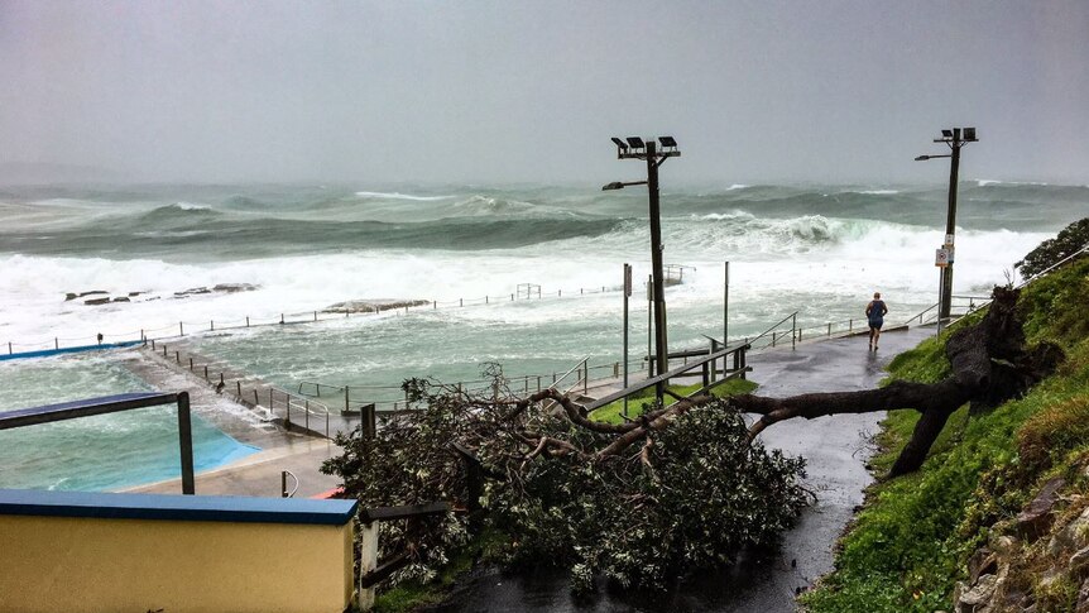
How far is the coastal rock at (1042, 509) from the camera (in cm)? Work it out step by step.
Edges: (1065, 481), (1017, 535)
Real size ≈ 42.4 cm
Size in the image = √((1065 − 1017)² + (535 − 481)²) = 72 px
Focal length ≈ 800 px
Depth = focal length × real size / size in the image = 800 × 42.4 / 72 = 471.1 cm
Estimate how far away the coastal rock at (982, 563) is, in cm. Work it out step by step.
Edges: (967, 581), (998, 554)
Real size ≈ 25.9 cm
Size in the image = √((998 − 967)² + (581 − 554)²) = 41 px
Depth = focal length × real size / size in the image = 800 × 25.9 / 41 = 505.4 cm
